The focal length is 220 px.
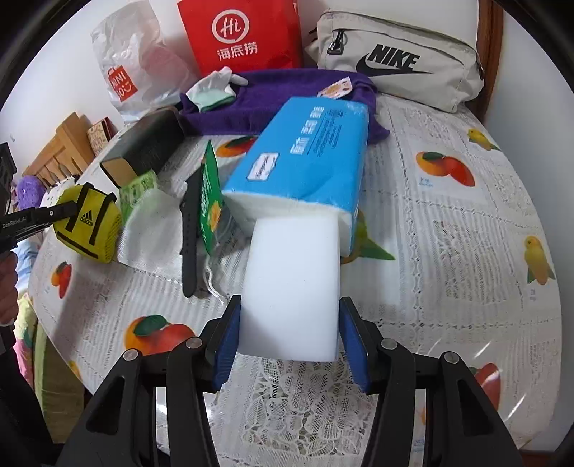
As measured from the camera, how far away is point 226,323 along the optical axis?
8.8cm

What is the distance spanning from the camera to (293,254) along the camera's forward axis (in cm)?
11.5

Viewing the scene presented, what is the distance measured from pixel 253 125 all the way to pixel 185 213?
150 mm

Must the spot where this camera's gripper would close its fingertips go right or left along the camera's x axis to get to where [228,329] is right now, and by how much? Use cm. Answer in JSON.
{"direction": "left", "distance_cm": 2.8}

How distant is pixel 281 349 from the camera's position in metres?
0.096

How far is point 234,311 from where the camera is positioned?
0.098 m

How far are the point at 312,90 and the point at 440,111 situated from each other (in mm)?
248

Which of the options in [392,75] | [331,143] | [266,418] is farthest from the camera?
[392,75]

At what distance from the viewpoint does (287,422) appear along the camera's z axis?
0.106 m

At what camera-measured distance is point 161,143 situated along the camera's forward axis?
24.7 cm

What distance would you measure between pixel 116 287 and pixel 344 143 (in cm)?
25.0

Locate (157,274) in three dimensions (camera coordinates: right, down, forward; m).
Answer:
(-0.122, 0.028, 0.173)

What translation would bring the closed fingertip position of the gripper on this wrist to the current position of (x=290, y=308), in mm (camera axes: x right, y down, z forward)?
(-1, -6, -26)

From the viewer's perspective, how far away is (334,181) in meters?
0.130

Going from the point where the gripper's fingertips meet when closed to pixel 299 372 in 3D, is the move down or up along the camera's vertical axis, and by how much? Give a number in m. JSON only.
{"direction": "down", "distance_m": 0.045}

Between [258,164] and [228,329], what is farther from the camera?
[258,164]

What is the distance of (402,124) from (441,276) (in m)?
0.231

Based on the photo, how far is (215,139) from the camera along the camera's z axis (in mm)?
275

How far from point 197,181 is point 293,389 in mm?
201

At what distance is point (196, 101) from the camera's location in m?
0.313

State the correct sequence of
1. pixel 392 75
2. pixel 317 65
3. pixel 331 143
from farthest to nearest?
pixel 317 65 > pixel 392 75 > pixel 331 143

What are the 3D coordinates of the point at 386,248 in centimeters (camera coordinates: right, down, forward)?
(7.5, 0.3, 16.3)

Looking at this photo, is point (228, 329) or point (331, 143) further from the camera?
point (331, 143)

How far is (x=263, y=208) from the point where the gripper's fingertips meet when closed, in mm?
64

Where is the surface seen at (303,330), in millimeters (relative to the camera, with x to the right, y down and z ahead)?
(5, 40, 97)

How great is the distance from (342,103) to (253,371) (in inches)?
9.48

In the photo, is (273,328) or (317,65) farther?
(317,65)
